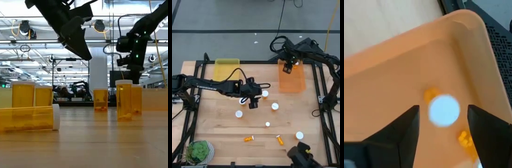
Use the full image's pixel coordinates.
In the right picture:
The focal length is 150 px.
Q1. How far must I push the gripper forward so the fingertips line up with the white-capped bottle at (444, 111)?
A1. 1.6 centimeters.

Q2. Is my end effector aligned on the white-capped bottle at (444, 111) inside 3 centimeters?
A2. Yes.

